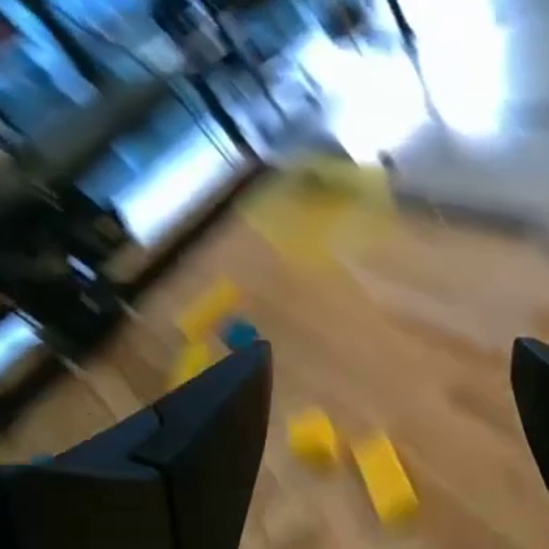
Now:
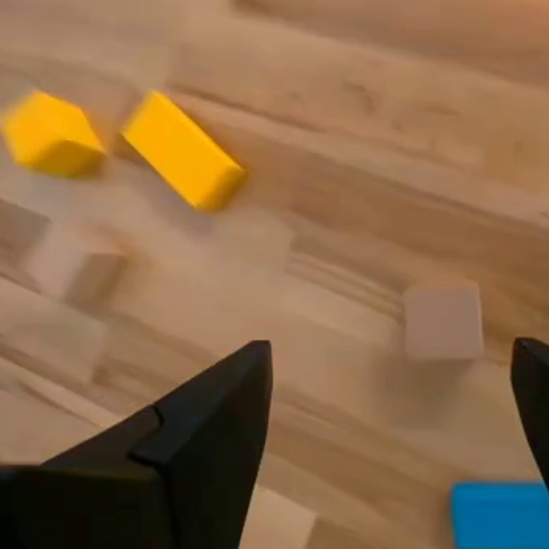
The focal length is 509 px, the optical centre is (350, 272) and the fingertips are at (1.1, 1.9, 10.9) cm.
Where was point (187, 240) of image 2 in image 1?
[369, 546]
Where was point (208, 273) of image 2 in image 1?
out of view
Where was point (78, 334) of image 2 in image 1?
out of view
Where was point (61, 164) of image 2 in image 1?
[310, 461]
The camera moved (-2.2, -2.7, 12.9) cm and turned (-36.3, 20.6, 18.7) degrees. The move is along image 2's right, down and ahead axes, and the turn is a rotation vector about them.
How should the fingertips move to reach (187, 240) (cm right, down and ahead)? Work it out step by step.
Match in image 1: (369, 546)
Lens distortion: small, but there's too little parallax to triangulate reliably
Depth ≈ 26.6 cm
Right of the camera = (x - centre x) · depth / focal length = (187 - 350) · 26.6 / 509 = -8.5 cm
Down from the camera = (y - centre y) · depth / focal length = (240 - 272) · 26.6 / 509 = -1.7 cm
Offset = (right, down, depth) - fingertips = (-8.5, -1.7, 26.6) - (1.1, 1.9, 10.9) = (-9.6, -3.6, 15.7) cm
Between the fingers? no
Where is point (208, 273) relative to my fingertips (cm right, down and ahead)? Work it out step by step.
Match in image 1: out of view, so can't triangulate
Depth ≈ 26.2 cm
Right of the camera = (x - centre x) · depth / focal length = (208 - 350) · 26.2 / 509 = -7.3 cm
Down from the camera = (y - centre y) · depth / focal length = (273 - 272) · 26.2 / 509 = 0.1 cm
Offset = (right, down, depth) - fingertips = (-7.3, 0.1, 26.2) - (1.1, 1.9, 10.9) = (-8.4, -1.8, 15.3) cm
Between the fingers? no
